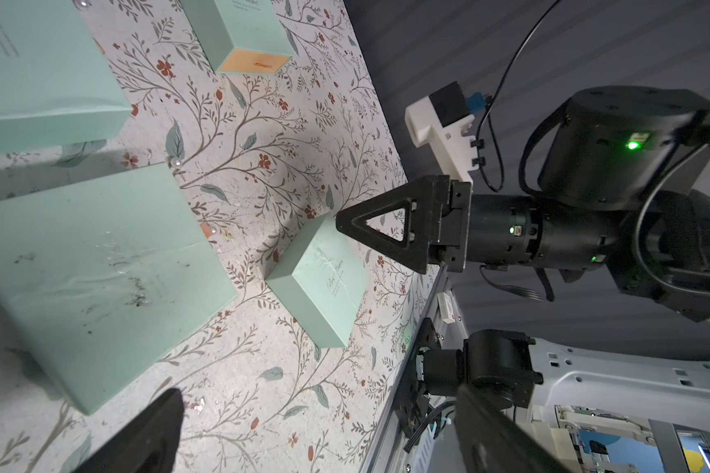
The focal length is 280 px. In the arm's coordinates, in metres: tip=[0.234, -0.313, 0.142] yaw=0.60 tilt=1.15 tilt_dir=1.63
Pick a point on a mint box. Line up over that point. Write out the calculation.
Mint box: pixel (240, 31)
Going straight down, the gripper lands at: (163, 391)
Error right in the image ≈ -0.015 m (measured parallel to the ground, though from here the point appears right of the landing spot)
Error up in the image ≈ 0.272 m
Image right, in the arm's axes = (cos(yaw), sin(yaw)) = (cos(0.60), sin(0.60)) = (0.825, 0.565)
Image up, in the arm's axes = (-sin(yaw), cos(yaw)) = (-0.565, 0.825)
Move = error right × image right + error up × image up = -0.015 × (0.825, 0.565) + 0.272 × (-0.565, 0.825) = (-0.166, 0.216) m
New position = tip + move = (0.234, -0.313) + (-0.166, 0.216) = (0.068, -0.097) m
Length of the move = √((-0.166)² + 0.216²) = 0.272 m
Lined up already (within 0.02 m)? 0.272 ≥ 0.02, so no
